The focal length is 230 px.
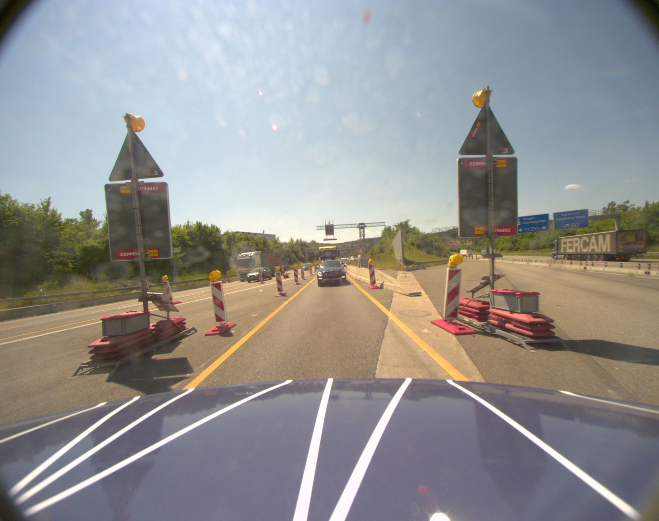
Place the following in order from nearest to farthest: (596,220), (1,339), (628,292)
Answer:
1. (1,339)
2. (628,292)
3. (596,220)

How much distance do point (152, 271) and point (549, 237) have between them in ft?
350

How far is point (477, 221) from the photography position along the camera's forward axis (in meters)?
4.58

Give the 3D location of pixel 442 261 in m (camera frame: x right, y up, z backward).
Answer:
(18.95, 0.23, -39.38)

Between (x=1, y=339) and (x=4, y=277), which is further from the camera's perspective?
(x=4, y=277)

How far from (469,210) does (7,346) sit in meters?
12.6

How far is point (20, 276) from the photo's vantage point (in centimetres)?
2453

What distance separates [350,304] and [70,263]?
123ft

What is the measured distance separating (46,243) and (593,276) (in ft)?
167

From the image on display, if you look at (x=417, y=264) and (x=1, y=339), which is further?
(x=417, y=264)

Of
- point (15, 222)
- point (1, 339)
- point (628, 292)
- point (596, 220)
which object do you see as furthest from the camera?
point (596, 220)

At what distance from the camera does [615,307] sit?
257 inches

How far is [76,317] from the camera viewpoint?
447 inches

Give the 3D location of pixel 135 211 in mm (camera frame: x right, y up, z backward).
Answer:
(-4002, 1052, -4746)

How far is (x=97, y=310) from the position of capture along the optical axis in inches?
535

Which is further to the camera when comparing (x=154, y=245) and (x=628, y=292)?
(x=628, y=292)

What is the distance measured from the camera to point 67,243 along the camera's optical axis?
29071mm

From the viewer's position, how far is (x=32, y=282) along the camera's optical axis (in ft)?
80.2

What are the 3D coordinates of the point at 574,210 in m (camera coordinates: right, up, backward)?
(47.16, 10.25, -44.72)

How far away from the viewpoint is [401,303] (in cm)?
799

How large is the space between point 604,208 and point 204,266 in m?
77.0

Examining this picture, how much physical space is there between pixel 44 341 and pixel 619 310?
1624 cm

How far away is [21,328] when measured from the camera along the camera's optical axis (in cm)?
963
